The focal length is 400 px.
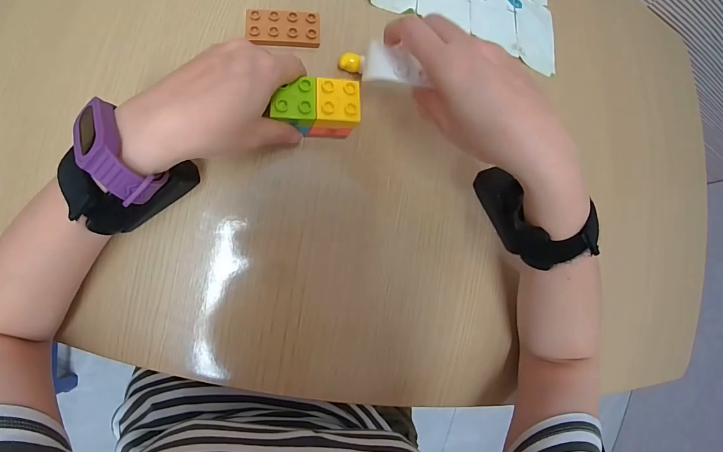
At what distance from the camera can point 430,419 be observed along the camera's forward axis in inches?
44.34

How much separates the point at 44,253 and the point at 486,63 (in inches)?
11.08

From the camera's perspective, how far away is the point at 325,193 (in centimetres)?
31.3

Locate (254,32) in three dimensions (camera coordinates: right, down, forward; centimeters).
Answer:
(-8.2, -15.9, 29.2)

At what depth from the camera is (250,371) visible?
0.292 meters

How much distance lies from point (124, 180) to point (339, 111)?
0.503 ft

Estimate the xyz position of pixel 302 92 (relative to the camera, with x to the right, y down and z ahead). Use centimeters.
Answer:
(-3.8, -9.2, 26.4)

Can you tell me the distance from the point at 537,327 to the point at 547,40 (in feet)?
1.019

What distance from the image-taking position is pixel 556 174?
0.207m

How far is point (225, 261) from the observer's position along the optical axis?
0.289m

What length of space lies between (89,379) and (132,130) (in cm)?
104.8

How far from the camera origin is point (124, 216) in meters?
0.198

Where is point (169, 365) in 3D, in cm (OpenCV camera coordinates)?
(-14.4, 11.3, 27.4)

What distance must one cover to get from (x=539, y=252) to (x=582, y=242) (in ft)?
0.106

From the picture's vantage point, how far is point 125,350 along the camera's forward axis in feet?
0.865

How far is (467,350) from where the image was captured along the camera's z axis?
0.344m

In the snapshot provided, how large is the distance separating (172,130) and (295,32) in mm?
167

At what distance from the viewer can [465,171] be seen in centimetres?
35.1
